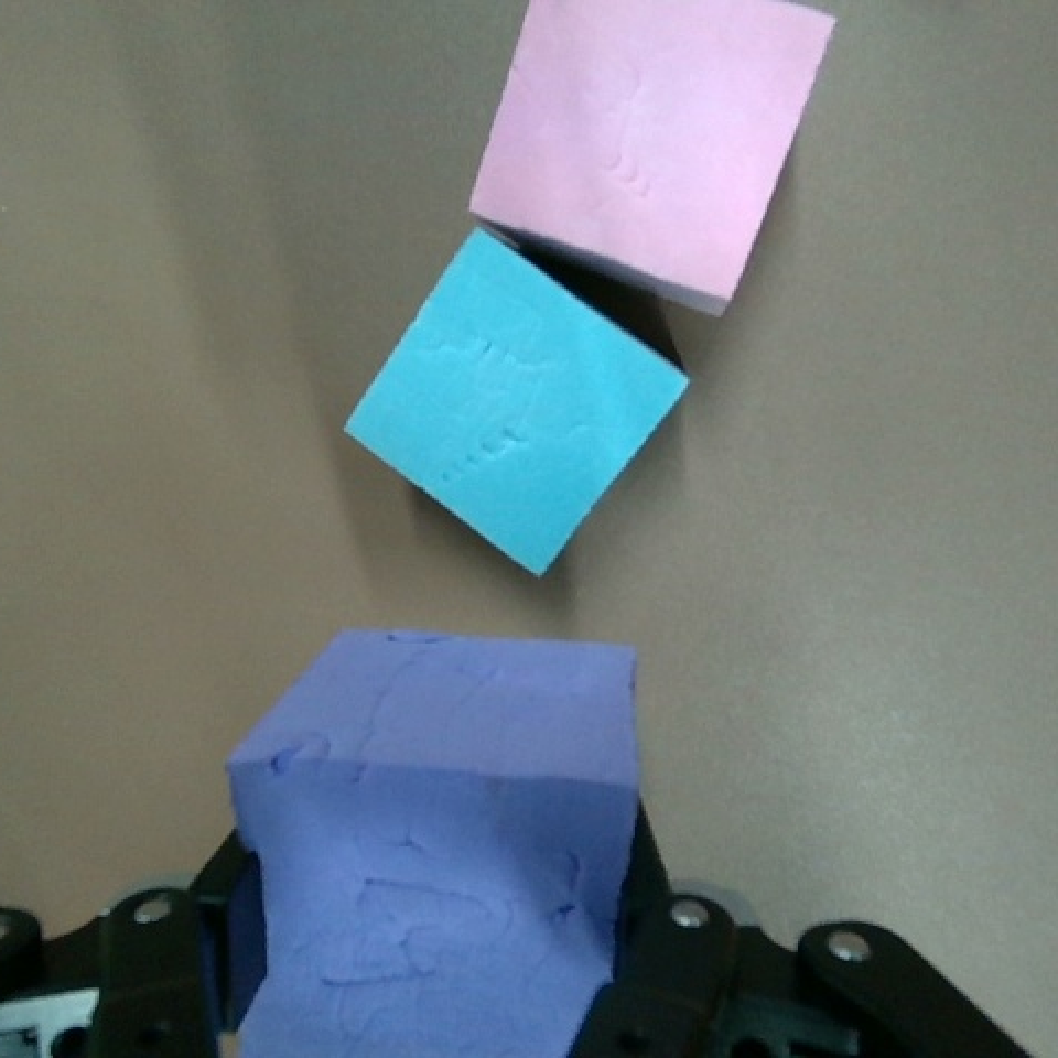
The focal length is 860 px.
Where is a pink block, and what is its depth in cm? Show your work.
Position in the image: (651, 111)
Opposite edges: (510, 74), (780, 168)
Apparent size = √((780 − 510)² + (168 − 74)²) = 286 px
Actual size ≈ 6.2 cm
Distance from the camera = focal length × actual size ÷ apparent size = 860 × 6.2 ÷ 286 = 18.6 cm
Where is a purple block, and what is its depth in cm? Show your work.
Position in the image: (435, 794)
Opposite edges: (247, 844), (629, 844)
Apparent size = 629 − 247 = 382 px
Actual size ≈ 5.9 cm
Distance from the camera = focal length × actual size ÷ apparent size = 860 × 5.9 ÷ 382 = 13.3 cm
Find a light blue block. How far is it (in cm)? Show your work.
Position in the image: (512, 402)
Opposite edges: (413, 327), (614, 478)
Apparent size = √((614 − 413)² + (478 − 327)²) = 251 px
Actual size ≈ 5.9 cm
Distance from the camera = focal length × actual size ÷ apparent size = 860 × 5.9 ÷ 251 = 20.2 cm
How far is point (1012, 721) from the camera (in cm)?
25.1
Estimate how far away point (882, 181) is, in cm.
22.9
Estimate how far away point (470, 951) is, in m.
0.13
